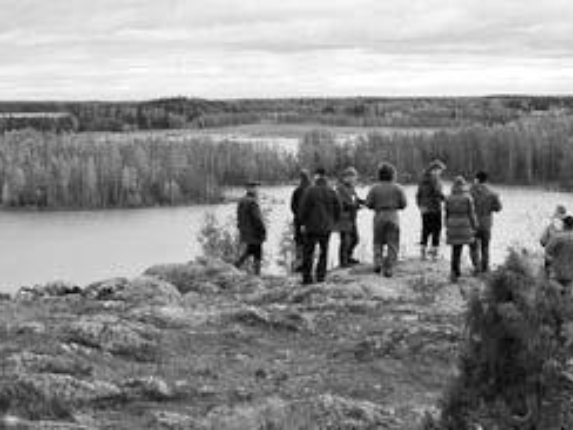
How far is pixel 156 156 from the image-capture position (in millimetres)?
71089

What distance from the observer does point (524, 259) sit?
7645 mm

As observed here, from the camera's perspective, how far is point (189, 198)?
2574 inches

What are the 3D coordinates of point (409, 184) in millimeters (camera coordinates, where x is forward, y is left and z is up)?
(76655, -7290, 1814)

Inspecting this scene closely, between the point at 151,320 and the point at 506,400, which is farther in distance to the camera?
the point at 151,320

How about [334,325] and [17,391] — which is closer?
[17,391]

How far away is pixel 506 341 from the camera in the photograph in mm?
7573

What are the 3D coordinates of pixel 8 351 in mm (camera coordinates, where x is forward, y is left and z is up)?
(11635, 2567, -1259)

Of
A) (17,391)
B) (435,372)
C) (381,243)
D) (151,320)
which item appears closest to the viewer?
(17,391)

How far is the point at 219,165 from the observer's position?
75792 mm

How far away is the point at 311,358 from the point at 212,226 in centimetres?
2147

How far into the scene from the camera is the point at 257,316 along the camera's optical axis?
44.6ft

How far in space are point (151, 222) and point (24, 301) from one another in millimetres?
38401

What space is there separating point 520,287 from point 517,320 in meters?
0.19

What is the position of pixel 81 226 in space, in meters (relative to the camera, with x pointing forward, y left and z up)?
(52.50, 8.52, -0.49)

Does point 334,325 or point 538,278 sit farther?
point 334,325

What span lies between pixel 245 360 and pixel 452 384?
413 centimetres

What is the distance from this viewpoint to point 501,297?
25.0 ft

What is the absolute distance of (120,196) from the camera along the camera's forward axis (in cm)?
6479

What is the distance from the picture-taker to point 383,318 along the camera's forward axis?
1408 centimetres

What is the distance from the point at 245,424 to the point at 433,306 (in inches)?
255

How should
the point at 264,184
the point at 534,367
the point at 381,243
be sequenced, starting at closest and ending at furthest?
1. the point at 534,367
2. the point at 381,243
3. the point at 264,184

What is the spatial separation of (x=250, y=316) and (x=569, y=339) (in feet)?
20.8
